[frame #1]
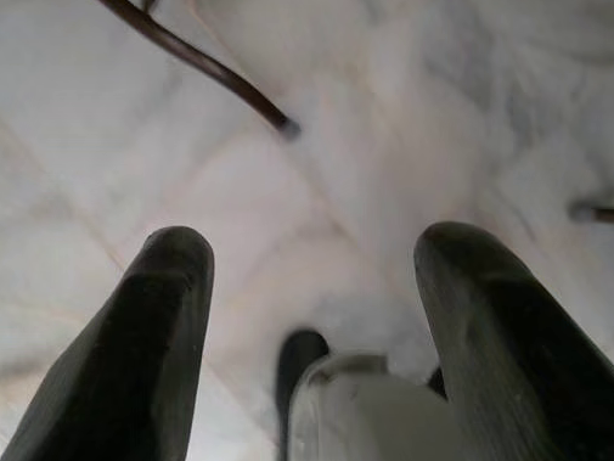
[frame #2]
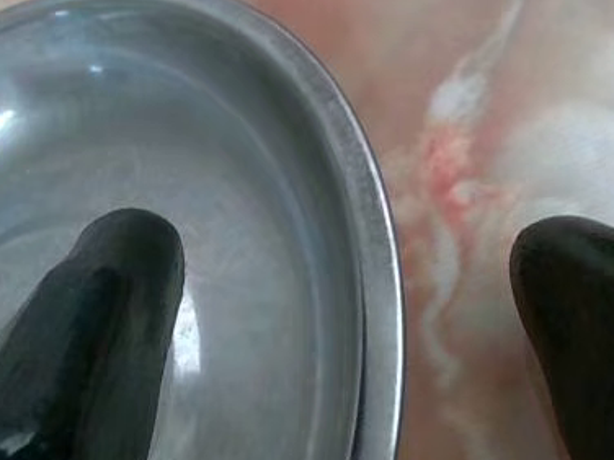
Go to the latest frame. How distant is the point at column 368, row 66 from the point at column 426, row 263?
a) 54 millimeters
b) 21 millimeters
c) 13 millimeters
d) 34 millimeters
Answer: a)
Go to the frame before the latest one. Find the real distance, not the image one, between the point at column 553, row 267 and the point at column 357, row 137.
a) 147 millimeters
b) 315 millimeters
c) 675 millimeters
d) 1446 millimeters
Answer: b)
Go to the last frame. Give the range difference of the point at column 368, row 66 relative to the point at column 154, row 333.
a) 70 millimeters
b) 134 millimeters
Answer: a)
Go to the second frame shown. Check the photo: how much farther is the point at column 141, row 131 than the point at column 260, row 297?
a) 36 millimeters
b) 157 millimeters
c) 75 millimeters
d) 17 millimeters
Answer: a)
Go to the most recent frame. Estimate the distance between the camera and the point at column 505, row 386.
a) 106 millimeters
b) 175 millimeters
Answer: a)
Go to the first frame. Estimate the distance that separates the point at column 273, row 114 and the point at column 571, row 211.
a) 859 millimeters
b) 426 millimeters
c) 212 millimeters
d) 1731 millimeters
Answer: b)
